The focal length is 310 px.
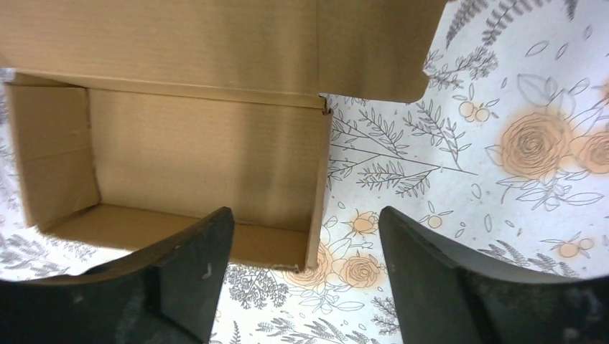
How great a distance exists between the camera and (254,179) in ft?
0.727

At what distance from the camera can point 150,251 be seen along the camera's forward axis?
0.092m

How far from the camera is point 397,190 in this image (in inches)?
8.32

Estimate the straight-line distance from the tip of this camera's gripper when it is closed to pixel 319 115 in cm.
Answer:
8.1

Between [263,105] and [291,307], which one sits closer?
[263,105]

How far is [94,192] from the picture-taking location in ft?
0.775

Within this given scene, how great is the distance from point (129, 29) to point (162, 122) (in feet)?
0.303

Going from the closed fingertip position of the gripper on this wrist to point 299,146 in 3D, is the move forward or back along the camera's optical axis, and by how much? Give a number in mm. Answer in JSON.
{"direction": "forward", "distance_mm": 62}

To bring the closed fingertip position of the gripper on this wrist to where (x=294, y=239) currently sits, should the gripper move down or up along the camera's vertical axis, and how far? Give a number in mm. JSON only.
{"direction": "down", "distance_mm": 26}

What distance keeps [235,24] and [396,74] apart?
0.068 metres

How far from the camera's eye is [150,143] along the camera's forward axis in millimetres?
225

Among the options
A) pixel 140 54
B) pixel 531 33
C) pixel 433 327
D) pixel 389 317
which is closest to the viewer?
pixel 433 327

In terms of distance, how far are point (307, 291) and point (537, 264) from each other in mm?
163

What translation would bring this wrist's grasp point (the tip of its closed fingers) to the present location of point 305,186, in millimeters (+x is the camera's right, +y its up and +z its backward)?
(0, 11, -69)

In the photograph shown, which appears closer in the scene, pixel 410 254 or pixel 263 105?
pixel 410 254

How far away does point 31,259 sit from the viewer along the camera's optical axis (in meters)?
0.268

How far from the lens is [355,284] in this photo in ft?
0.765

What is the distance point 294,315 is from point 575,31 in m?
0.264

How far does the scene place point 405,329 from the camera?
111 mm

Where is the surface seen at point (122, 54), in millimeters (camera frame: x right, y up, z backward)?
(-90, 59, -149)

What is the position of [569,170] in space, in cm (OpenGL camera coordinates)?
(16.5, 0.3, -19.4)

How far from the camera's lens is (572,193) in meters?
0.197

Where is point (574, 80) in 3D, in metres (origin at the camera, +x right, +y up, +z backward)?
(0.158, 0.056, -0.181)

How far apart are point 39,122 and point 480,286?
0.799 ft

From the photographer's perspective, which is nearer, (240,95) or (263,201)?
(240,95)

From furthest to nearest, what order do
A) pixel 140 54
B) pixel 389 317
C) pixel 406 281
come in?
pixel 389 317, pixel 140 54, pixel 406 281
